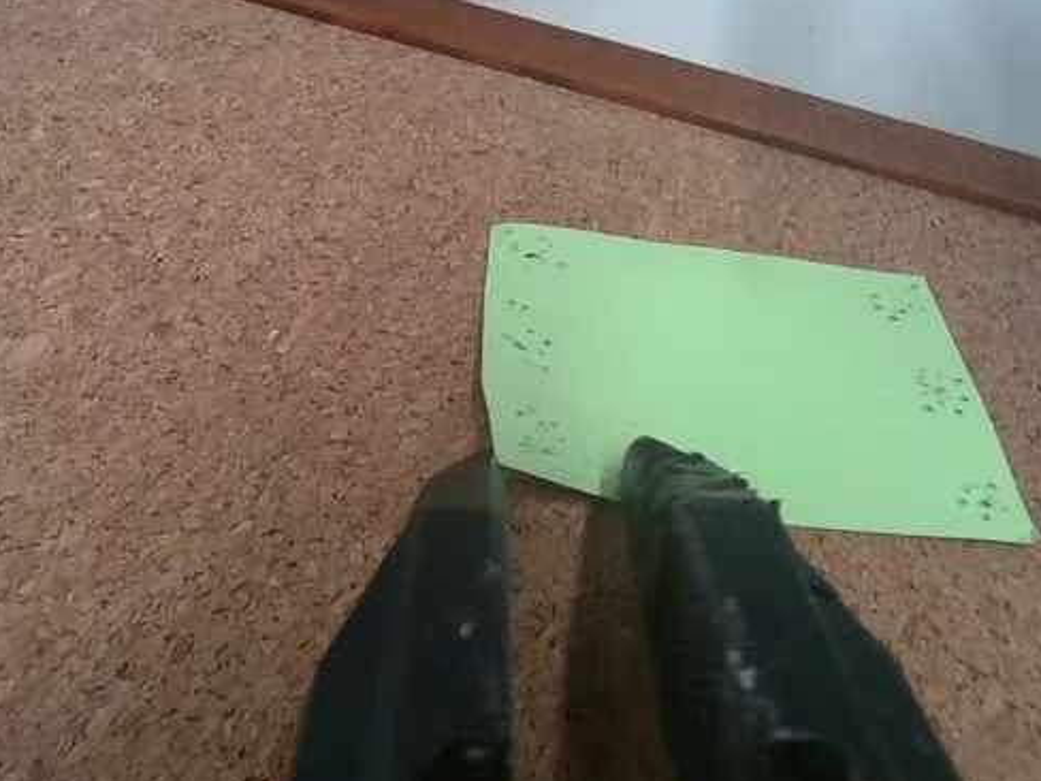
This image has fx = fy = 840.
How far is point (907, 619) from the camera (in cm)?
10.2
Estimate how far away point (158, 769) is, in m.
0.082
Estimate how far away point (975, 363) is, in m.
0.131
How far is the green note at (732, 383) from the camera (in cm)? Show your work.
Actual size ≈ 7.6 cm
Edge pixels: (483, 350), (990, 418)
Size in the image = √((990 - 483)² + (418 - 350)²) = 512 px
Depth = focal length · actual size / size in the image = 840 · 7.6 / 512 = 12.5 cm
